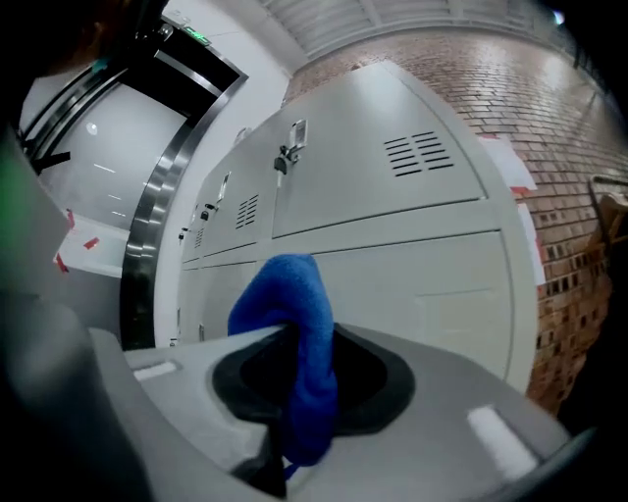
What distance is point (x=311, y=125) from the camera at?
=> About 242 millimeters.
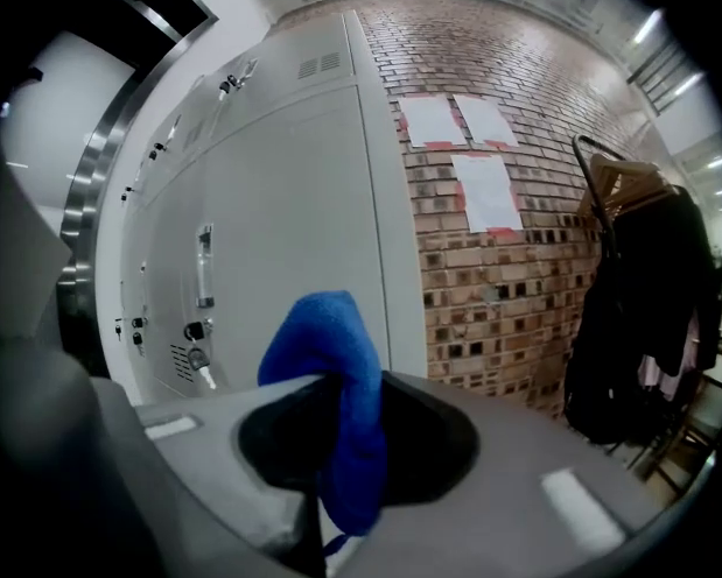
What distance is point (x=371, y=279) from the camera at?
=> About 148 millimeters.
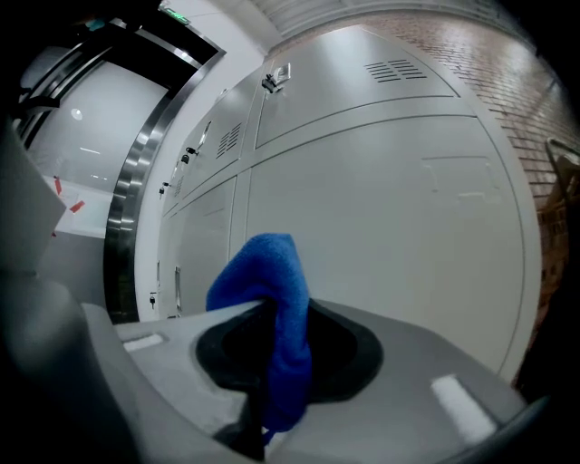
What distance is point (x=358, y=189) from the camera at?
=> About 99 millimeters.
